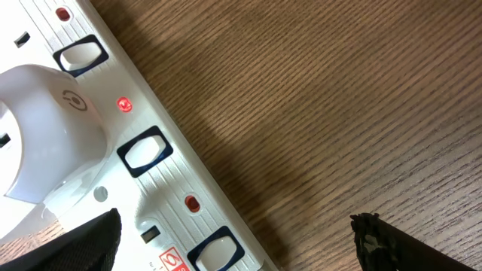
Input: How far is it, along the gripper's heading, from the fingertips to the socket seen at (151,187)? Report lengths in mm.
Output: Approximately 16 millimetres.
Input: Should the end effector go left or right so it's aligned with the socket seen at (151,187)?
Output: Left for the socket seen at (151,187).
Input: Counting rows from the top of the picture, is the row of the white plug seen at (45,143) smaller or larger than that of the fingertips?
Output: The row number is smaller for the white plug seen at (45,143).
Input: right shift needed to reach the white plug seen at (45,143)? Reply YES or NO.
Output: NO
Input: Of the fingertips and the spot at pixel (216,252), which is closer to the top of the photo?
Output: The fingertips are nearer the top of the photo than the spot at pixel (216,252).
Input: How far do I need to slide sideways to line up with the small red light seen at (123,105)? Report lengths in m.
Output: That's 0.053 metres to the left.
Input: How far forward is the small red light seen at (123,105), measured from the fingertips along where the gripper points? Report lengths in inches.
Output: Something like 1.4 inches.
